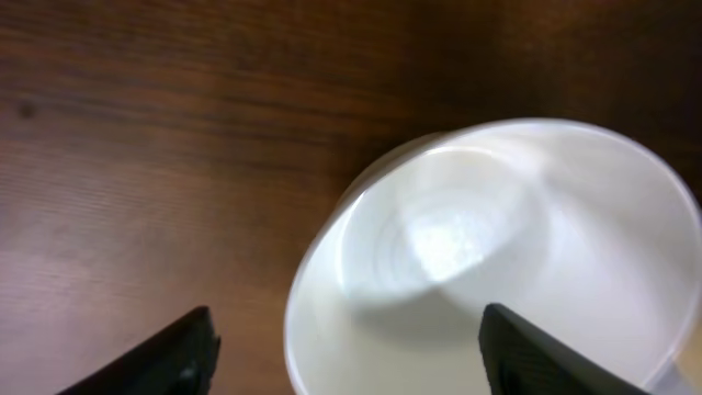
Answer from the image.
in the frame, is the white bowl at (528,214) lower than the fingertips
No.

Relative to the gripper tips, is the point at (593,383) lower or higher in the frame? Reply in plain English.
The point at (593,383) is lower in the frame.

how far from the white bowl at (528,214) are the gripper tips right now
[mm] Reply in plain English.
Something like 86 millimeters.

